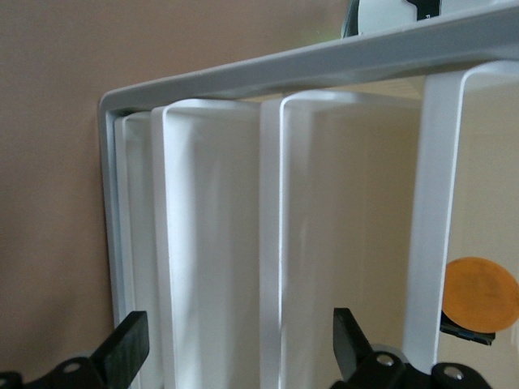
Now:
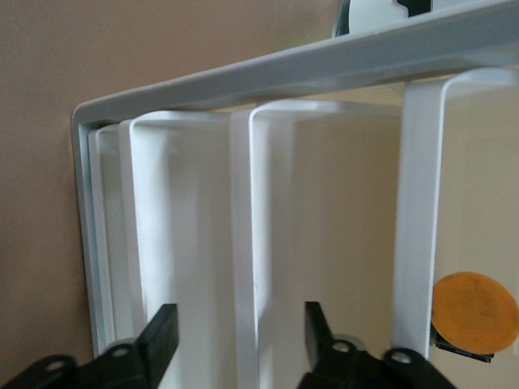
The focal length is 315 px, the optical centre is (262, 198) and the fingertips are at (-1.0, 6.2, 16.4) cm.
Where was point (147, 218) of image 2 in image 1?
[175, 205]
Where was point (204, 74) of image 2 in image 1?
[238, 65]
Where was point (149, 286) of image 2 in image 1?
[176, 273]
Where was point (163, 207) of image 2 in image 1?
[189, 191]
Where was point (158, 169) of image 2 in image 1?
[185, 157]
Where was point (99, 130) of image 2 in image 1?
[125, 118]
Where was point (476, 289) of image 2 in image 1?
[481, 273]
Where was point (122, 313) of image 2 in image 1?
[143, 298]
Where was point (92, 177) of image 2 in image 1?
[118, 165]
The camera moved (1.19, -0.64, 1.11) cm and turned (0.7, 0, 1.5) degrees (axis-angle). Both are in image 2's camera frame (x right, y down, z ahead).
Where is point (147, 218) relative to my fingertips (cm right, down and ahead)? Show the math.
Match in image 1: (175, 205)
Lens distortion: small
Corrected for the turn = (175, 205) rotated by (-0.7, 0, -1.5) degrees = (175, 211)
Disparity in x = 175 - 147 = 28 px
Pixels from centre = 175 - 262 = -87 px
Depth = (focal length * move right - pixels from centre * move ahead) / disparity = (315 * 1.19 - (-87) * 1.11) / 28 = (374.85 - (-96.57)) / 28 = 471.42 / 28 = 16.8 cm
Right of the camera = (x - centre x) * depth / focal length = (147 - 262) * 16.8 / 315 = -6.1 cm
Down from the camera = (y - centre y) * depth / focal length = (218 - 198) * 16.8 / 315 = 1.1 cm
Offset = (right, down, depth) - fingertips = (-6.1, 1.1, 16.8) - (-1.0, 6.2, 16.4) = (-5.1, -5.1, 0.4) cm
Would the fingertips close on that exact spot? no
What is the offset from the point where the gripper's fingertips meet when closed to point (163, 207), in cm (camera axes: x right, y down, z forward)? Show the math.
Match in image 1: (189, 191)
Lens distortion: small
Corrected for the turn = (189, 191) rotated by (-0.7, 0, -1.5) degrees = (189, 197)
Disparity in x = 189 - 163 = 26 px
Pixels from centre = 189 - 262 = -73 px
Depth = (focal length * move right - pixels from centre * move ahead) / disparity = (315 * 1.19 - (-73) * 1.11) / 26 = (374.85 - (-81.03)) / 26 = 455.88 / 26 = 17.5 cm
Right of the camera = (x - centre x) * depth / focal length = (163 - 262) * 17.5 / 315 = -5.5 cm
Down from the camera = (y - centre y) * depth / focal length = (207 - 198) * 17.5 / 315 = 0.5 cm
Offset = (right, down, depth) - fingertips = (-5.5, 0.5, 17.5) - (-1.0, 6.2, 16.4) = (-4.5, -5.7, 1.1) cm
Would the fingertips close on that exact spot? no
